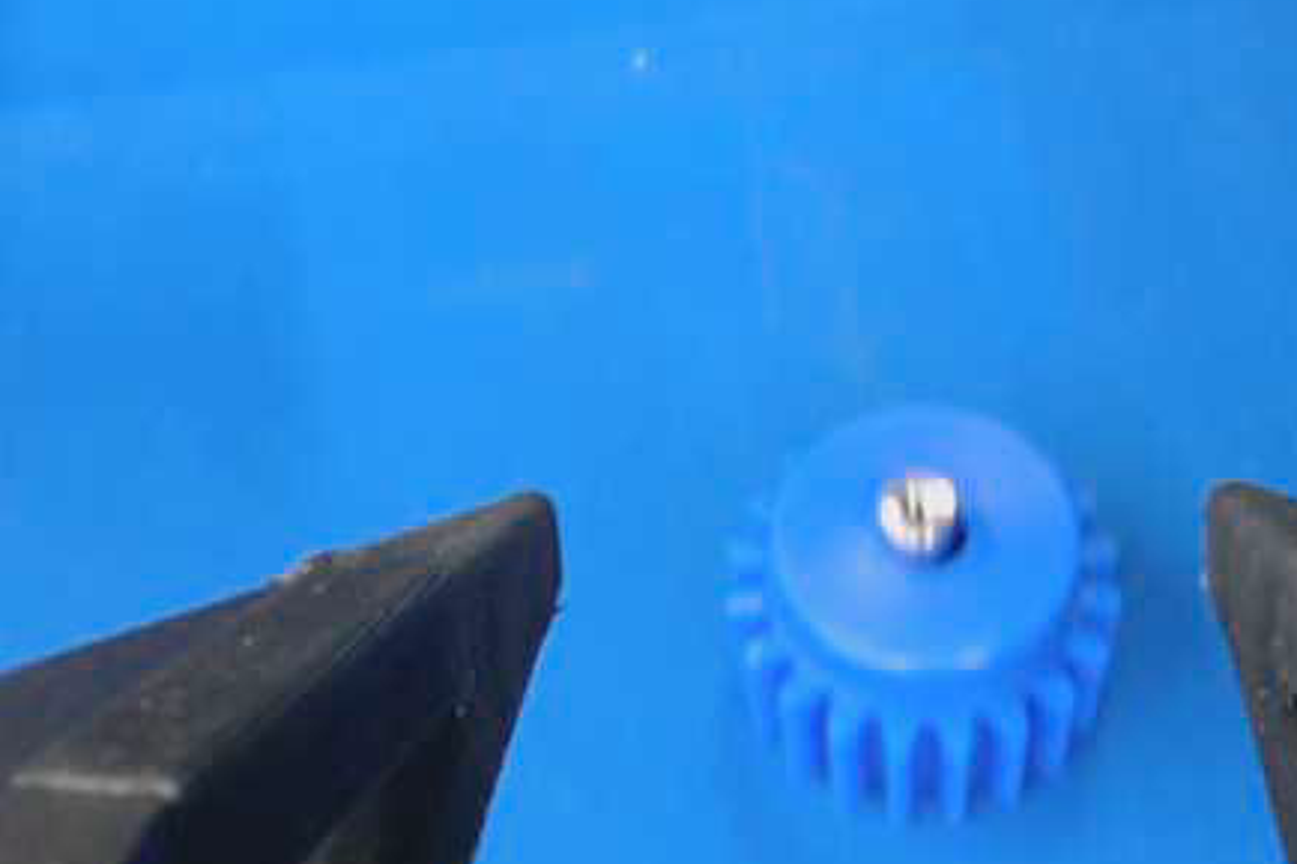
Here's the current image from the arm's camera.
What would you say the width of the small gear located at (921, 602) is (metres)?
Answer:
It's about 0.064 metres across.
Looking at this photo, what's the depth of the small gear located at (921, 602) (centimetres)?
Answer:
Maybe 29.7 centimetres.
